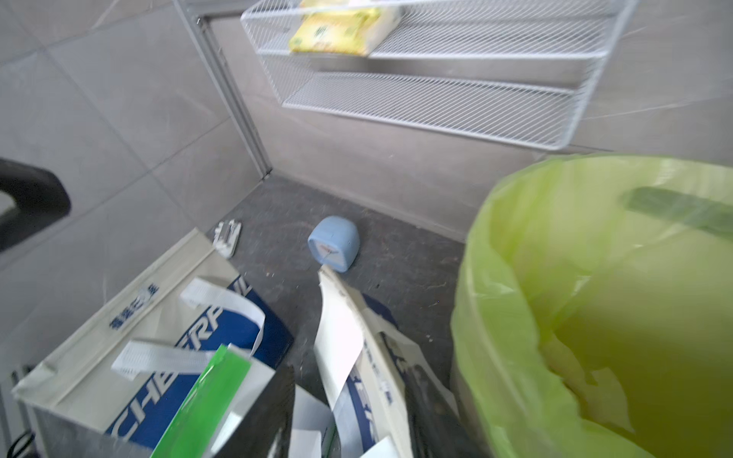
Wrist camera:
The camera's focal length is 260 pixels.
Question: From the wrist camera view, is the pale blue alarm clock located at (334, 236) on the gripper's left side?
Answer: Yes.

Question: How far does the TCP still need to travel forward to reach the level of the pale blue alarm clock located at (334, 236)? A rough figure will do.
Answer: To be level with the pale blue alarm clock located at (334, 236), the gripper must still advance 15 in.

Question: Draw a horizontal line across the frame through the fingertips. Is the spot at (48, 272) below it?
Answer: No.

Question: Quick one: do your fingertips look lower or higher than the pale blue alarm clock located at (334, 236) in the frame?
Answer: In the frame, the fingertips appear lower than the pale blue alarm clock located at (334, 236).

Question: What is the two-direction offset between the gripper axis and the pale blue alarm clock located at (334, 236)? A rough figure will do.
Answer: To center the pale blue alarm clock located at (334, 236) on the tool axis, the gripper moves 2 in to the left and 6 in down.

